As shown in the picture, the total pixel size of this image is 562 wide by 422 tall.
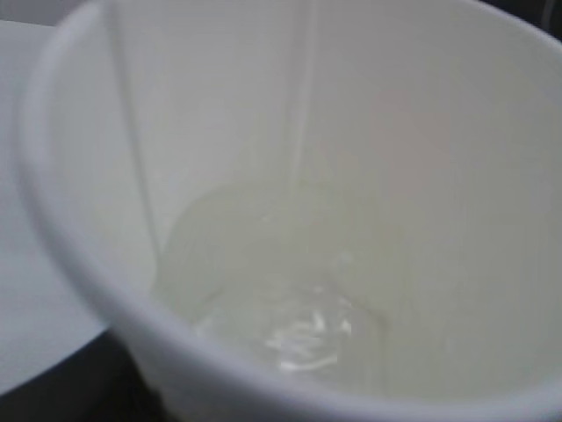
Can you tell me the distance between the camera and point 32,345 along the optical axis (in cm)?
17.4

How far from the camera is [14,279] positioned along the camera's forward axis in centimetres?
19.6

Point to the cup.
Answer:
(438,176)

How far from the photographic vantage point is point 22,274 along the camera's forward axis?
19.9 centimetres

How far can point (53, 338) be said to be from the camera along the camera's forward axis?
0.583 ft

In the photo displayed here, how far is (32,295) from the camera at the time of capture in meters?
0.192

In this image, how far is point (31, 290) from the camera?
0.634 feet
